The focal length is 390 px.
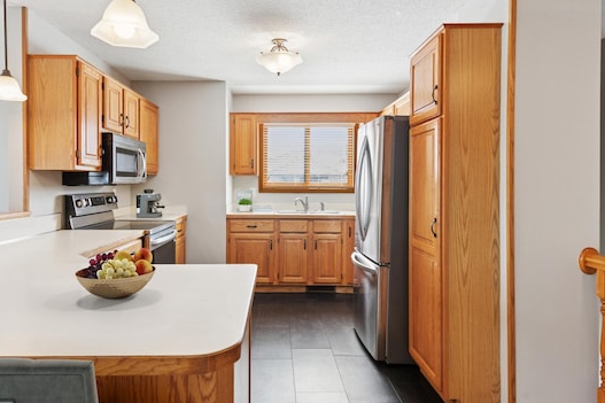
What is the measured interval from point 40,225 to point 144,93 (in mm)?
2167

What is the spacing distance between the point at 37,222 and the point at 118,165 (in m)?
0.77

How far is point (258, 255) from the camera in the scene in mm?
4438

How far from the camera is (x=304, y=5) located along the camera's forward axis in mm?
2535

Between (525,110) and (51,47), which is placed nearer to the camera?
(525,110)

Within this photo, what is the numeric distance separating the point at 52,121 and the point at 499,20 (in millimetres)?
2842

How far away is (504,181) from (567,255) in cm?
48

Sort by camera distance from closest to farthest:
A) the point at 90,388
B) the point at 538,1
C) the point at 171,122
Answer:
the point at 90,388, the point at 538,1, the point at 171,122

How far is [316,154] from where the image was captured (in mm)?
5043

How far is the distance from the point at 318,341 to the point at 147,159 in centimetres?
251

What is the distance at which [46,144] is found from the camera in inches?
99.9

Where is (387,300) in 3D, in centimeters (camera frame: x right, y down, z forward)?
(58, 68, 275)

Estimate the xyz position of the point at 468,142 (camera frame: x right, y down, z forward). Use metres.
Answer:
(0.89, -0.32, 2.13)

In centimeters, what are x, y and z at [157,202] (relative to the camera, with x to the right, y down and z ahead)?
(-157, 1, 414)

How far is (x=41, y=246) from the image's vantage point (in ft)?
7.35

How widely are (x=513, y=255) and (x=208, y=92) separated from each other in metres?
3.48

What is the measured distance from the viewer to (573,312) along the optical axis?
6.81ft

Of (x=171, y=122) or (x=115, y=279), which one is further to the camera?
(x=171, y=122)

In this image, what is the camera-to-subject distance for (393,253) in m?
2.72

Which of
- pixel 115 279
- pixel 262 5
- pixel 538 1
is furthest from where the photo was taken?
pixel 262 5

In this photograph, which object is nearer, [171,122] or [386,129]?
[386,129]

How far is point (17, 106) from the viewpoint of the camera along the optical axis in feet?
8.12

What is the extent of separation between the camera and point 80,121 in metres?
2.64
